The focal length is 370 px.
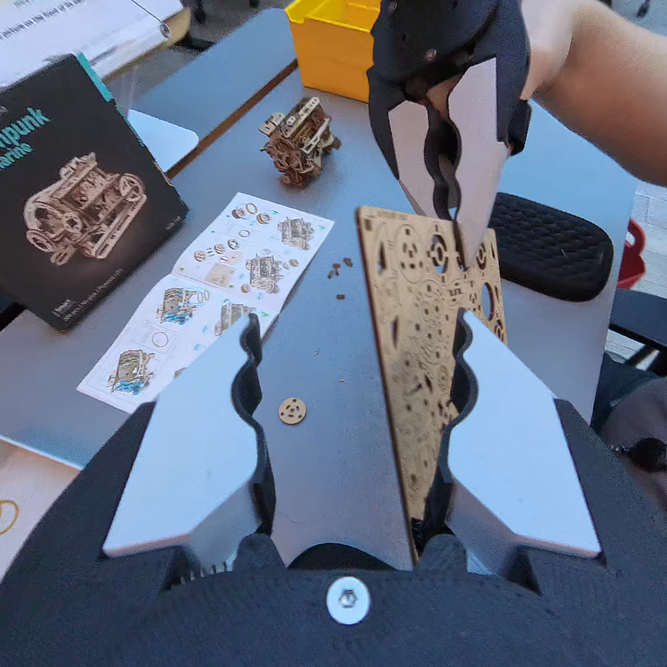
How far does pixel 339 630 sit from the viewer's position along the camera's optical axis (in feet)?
0.151

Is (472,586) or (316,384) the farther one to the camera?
(316,384)

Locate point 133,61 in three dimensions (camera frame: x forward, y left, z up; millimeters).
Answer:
(436, 216, 299)

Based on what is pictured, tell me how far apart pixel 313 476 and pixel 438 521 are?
19.3cm

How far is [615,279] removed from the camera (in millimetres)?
410

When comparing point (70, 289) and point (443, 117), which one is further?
point (70, 289)

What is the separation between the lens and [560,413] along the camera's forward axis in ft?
0.265

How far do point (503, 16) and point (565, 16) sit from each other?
0.305ft

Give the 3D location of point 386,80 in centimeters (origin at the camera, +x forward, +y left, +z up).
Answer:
(22.1, -3.4, 14.9)

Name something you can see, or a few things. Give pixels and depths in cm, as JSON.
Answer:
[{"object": "wooden sheet", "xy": [431, 310], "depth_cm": 17.3}]

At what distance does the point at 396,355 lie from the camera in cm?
14.5

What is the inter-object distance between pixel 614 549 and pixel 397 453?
3.38 inches

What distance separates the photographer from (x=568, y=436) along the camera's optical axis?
0.075 meters

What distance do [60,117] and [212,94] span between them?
0.351 m

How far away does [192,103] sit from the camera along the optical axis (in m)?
0.623

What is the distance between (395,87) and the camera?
0.219m

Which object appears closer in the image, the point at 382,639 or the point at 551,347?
the point at 382,639

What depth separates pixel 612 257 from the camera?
0.409m
